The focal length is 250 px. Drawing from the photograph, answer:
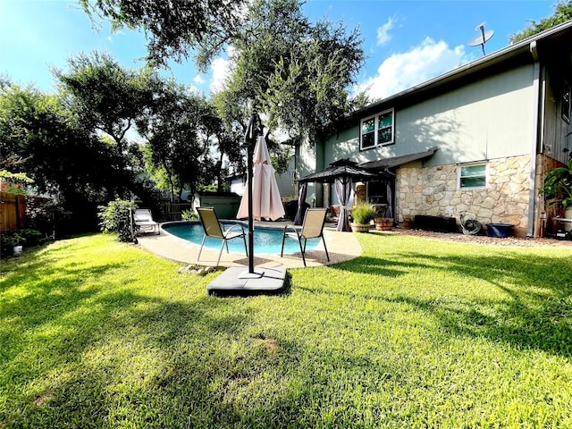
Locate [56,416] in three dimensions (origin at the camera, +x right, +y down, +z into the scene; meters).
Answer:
(-1.43, 1.27, 1.58)

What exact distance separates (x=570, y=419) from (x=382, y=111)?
44.0 ft

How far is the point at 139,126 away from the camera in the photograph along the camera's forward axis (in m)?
17.0

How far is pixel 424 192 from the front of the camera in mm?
10867

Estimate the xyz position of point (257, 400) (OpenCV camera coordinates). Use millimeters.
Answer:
(-188, 1243, 1690)

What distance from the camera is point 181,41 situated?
6277 mm

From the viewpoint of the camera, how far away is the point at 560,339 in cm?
236

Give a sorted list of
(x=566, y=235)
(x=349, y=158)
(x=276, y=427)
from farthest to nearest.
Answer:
(x=349, y=158)
(x=566, y=235)
(x=276, y=427)

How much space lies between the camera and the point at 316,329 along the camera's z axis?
2.53 metres

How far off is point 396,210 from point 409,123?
404 cm

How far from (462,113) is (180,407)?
40.3ft

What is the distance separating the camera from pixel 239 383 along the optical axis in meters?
1.85

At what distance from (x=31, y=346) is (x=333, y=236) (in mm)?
7507

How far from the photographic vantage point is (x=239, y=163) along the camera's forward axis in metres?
20.4

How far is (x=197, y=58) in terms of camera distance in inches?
412

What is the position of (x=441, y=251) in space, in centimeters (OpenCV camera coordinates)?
(374, 89, 608)

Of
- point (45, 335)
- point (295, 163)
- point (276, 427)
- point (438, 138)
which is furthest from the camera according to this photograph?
point (295, 163)

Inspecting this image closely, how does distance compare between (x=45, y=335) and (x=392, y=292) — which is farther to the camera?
(x=392, y=292)

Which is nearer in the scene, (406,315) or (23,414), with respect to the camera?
(23,414)

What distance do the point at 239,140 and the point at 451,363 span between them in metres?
19.4

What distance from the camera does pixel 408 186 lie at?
11258 mm

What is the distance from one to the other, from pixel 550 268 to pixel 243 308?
214 inches

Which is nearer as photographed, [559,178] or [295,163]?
[559,178]
